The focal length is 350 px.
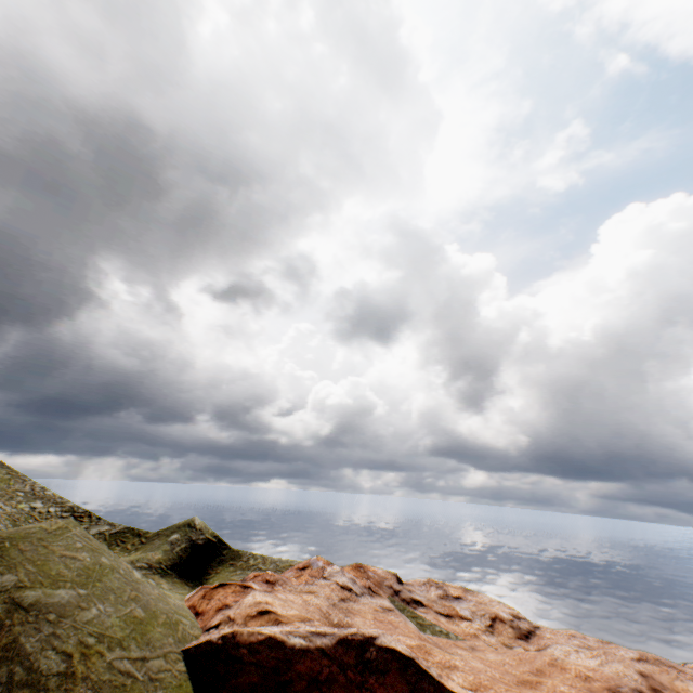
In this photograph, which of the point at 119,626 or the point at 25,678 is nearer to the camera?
the point at 25,678

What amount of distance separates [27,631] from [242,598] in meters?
11.2

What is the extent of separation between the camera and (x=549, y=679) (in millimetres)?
24734

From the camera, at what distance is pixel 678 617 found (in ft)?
247

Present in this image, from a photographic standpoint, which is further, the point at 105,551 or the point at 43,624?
the point at 105,551

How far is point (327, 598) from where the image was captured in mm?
24812

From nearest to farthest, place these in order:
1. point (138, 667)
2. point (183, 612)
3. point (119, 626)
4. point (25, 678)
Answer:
1. point (25, 678)
2. point (138, 667)
3. point (119, 626)
4. point (183, 612)

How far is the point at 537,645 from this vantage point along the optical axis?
33.4 m

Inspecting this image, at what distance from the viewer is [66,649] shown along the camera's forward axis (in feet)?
43.6

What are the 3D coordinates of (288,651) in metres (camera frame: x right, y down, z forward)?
(-2.85, 14.98, 17.03)

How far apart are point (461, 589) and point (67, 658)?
4007 cm

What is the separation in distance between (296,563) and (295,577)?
5.84 metres

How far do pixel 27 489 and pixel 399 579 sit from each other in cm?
4407

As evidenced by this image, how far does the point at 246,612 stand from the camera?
19.5m

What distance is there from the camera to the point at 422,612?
108 feet

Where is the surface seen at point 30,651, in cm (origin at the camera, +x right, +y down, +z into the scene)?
(-1144, 1105, 1256)

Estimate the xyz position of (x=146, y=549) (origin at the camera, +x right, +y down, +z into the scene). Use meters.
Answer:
(-19.91, 20.23, 34.53)

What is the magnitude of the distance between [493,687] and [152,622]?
1849cm

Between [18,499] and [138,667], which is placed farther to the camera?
[18,499]

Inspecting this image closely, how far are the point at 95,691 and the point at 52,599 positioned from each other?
13.8 ft

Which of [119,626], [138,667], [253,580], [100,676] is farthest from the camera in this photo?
[253,580]

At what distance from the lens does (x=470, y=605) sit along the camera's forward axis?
3719 cm

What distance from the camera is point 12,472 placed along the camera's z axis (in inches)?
1714
